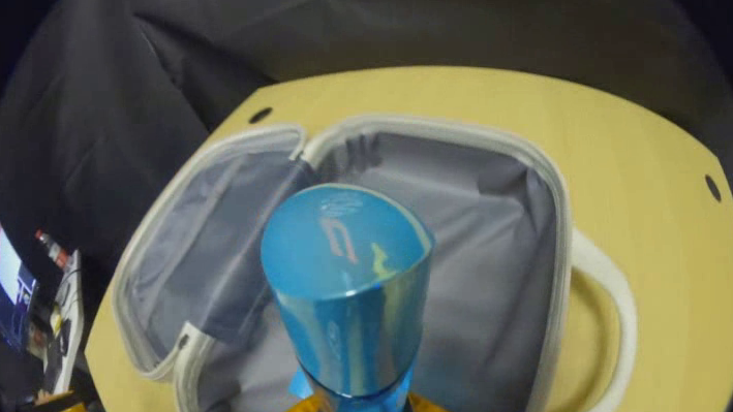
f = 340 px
Q1. Which is the far one, pixel (633, 288) or pixel (567, 175)?
A1. Pixel (567, 175)

Q2. Which is the far one, pixel (365, 281) or pixel (129, 270)?
A2. Pixel (129, 270)

Q3. Which is the far one, pixel (403, 28) or pixel (583, 400)?
A3. Pixel (403, 28)

Q4. Guess how far pixel (100, 135) is from the lens.
A4. Roughly 0.580 m

